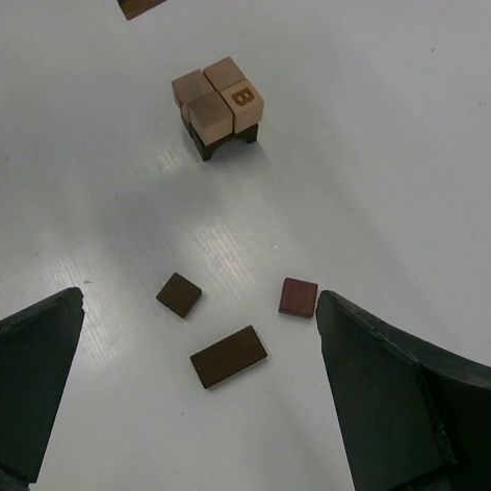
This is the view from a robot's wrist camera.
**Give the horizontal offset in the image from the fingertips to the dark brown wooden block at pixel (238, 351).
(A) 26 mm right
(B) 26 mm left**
(A)

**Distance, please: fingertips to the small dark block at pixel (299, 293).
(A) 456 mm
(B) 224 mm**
(B)

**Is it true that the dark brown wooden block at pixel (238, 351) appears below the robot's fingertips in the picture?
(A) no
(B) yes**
(B)

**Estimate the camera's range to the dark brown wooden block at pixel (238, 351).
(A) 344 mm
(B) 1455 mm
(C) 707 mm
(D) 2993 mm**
(A)

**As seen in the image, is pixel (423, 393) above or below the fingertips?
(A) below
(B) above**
(A)

